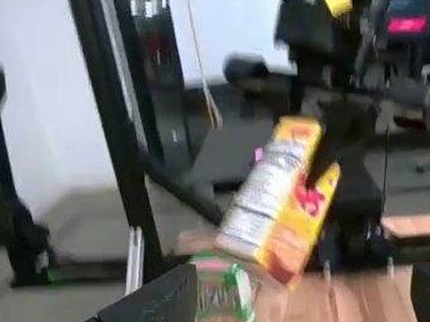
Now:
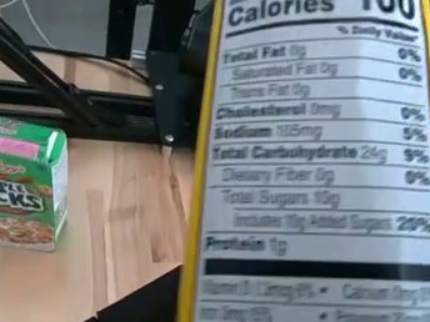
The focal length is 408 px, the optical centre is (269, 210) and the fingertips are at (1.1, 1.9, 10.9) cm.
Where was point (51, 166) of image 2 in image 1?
[236, 274]
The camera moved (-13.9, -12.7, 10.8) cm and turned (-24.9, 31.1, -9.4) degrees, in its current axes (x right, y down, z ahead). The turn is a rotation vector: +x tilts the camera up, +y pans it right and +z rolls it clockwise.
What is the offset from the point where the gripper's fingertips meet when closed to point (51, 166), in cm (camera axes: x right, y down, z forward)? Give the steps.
In image 1: (236, 274)
Lens distortion: small
Without the rotation = (236, 274) rotated by (24.9, -31.1, 9.4) degrees = (-30, 51)
Disparity in y = 51 - 166 = -115 px
Pixels from centre = 51 - 210 = -159 px
Depth = (focal length * move down - pixels from centre * move ahead) / disparity = (408 * (-12.7) - (-159) * 10.8) / (-115) = (-5181.6 - (-1717.2)) / (-115) = -3464.4 / (-115) = 30.1 cm
Right of the camera = (x - centre x) * depth / focal length = (51 - 269) * 30.1 / 408 = -16.1 cm
Down from the camera = (y - centre y) * depth / focal length = (166 - 210) * 30.1 / 408 = -3.2 cm
Offset = (right, down, depth) - fingertips = (-16.1, -3.2, 30.1) - (1.1, 1.9, 10.9) = (-17.2, -5.1, 19.2) cm
Between the fingers? no
